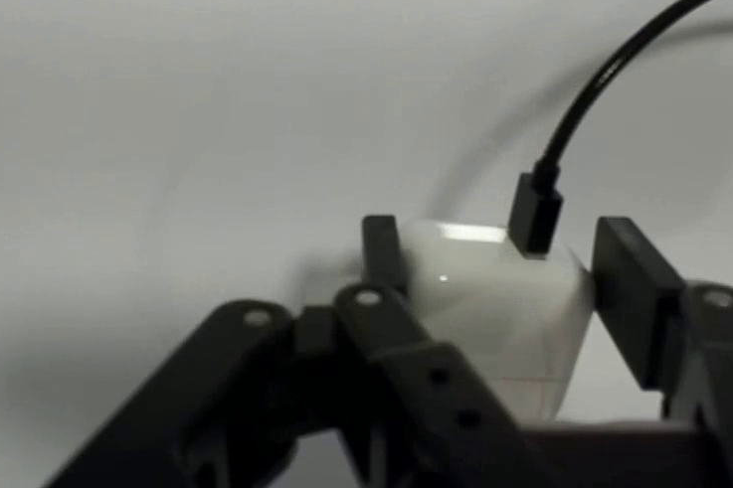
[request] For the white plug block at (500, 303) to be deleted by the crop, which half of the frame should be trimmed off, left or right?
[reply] right
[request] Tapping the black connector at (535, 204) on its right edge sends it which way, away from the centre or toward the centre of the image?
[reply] toward the centre
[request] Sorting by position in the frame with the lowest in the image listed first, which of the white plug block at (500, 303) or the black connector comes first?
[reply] the white plug block
